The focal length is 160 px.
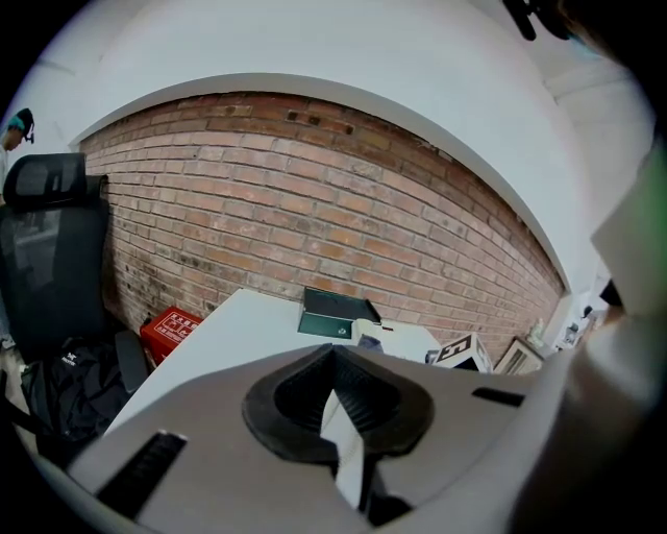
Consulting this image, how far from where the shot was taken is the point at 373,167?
46.2 centimetres

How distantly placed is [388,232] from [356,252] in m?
0.132

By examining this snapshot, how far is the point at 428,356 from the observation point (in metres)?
0.203

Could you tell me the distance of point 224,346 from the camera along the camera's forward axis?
0.293m

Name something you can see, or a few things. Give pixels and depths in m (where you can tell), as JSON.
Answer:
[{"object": "brick wall", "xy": [313, 218], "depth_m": 0.499}, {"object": "telephone", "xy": [368, 334]}]

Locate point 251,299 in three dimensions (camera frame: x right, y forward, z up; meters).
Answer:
(-0.279, 0.499, -0.114)

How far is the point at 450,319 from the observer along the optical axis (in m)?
0.653

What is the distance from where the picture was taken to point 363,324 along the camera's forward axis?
39.6 cm

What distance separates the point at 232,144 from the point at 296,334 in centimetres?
66.1

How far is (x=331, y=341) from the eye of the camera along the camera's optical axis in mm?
427

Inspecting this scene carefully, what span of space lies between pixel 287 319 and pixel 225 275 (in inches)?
11.90

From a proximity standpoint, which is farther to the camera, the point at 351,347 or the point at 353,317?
the point at 353,317

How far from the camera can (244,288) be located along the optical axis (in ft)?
1.791

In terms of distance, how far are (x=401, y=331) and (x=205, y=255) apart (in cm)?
82.0

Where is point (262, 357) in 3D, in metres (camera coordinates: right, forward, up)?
(-0.160, 0.309, -0.204)

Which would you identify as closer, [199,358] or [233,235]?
[199,358]

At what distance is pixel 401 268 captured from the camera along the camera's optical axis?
1.842ft
